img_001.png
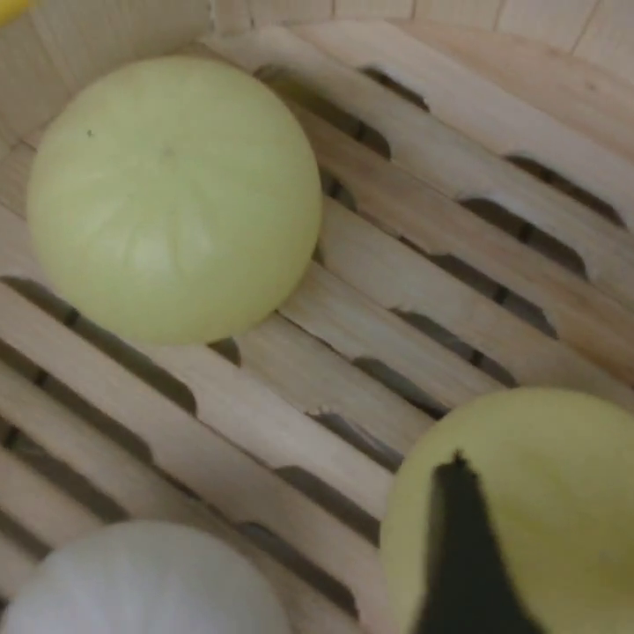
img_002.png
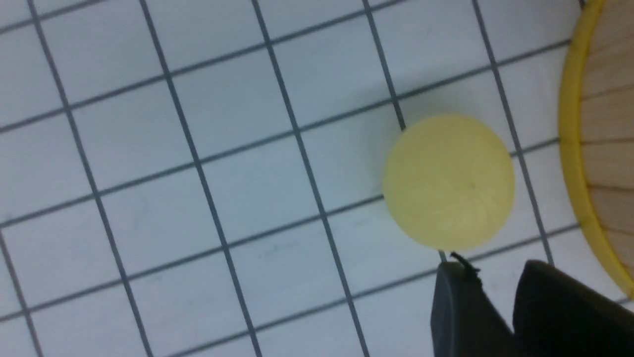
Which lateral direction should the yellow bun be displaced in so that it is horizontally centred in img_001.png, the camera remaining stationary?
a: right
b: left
a
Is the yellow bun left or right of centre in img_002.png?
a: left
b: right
b
